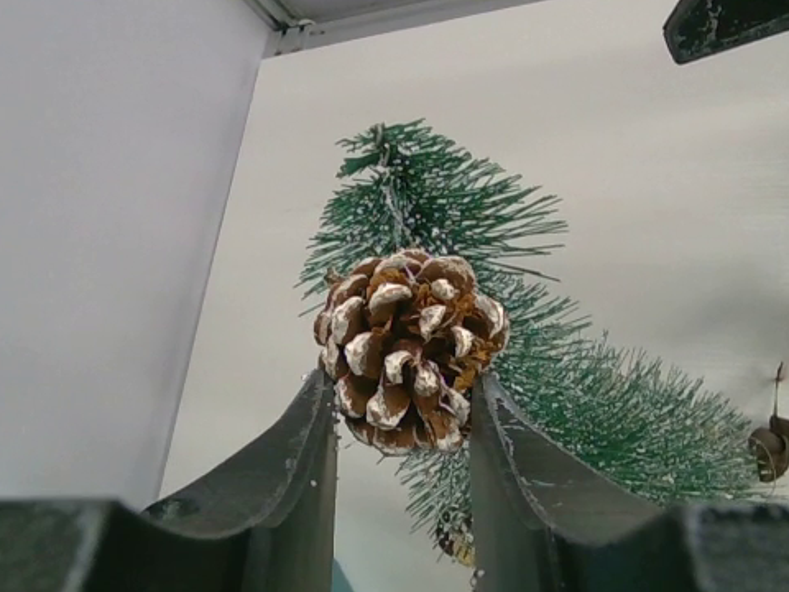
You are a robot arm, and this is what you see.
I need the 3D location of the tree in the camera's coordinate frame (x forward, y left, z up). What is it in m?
(0.274, -0.097, -0.049)
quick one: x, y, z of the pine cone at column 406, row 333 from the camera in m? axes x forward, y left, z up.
(0.141, 0.003, -0.005)
